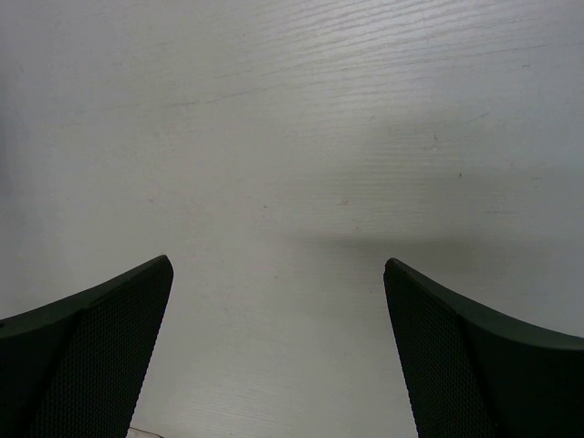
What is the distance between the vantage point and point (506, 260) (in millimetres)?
233

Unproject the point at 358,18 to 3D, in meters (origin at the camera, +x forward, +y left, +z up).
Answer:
(0.220, -0.041, 0.128)

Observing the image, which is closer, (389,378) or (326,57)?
(326,57)

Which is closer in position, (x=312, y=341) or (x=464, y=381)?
(x=464, y=381)

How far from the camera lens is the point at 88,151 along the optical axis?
0.340 metres

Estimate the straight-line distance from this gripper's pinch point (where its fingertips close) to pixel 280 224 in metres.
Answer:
0.139

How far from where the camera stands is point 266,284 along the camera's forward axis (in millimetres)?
311

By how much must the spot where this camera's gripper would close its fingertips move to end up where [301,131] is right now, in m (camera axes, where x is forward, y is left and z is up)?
(0.107, -0.013, 0.083)

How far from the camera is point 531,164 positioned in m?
0.211

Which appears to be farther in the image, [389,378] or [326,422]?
[326,422]

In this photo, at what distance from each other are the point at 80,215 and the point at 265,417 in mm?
285

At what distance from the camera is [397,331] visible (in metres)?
0.132

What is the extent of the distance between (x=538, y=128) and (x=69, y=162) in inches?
15.51

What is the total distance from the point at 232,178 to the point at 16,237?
0.322 metres

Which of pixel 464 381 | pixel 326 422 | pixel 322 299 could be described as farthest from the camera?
pixel 326 422

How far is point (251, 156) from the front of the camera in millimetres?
277

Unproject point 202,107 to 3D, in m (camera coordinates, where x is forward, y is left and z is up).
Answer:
(0.280, 0.071, 0.092)

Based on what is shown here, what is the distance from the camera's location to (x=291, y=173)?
27.0 centimetres

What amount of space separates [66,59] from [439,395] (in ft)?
1.241

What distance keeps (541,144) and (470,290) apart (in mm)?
104

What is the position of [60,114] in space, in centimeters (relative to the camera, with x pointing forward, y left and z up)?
(33.8, 22.1, 10.5)

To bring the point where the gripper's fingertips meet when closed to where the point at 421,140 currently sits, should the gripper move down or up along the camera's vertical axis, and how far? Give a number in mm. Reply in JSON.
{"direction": "up", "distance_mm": 70}

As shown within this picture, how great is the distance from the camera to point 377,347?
291 mm

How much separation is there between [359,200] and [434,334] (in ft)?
0.549

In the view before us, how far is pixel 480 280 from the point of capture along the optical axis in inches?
9.59

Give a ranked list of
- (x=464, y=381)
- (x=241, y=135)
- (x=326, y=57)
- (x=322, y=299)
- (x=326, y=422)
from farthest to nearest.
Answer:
(x=326, y=422) > (x=322, y=299) > (x=241, y=135) > (x=326, y=57) > (x=464, y=381)

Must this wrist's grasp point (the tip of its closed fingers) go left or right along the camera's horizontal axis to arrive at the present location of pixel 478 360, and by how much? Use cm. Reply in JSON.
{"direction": "right", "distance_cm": 4.5}
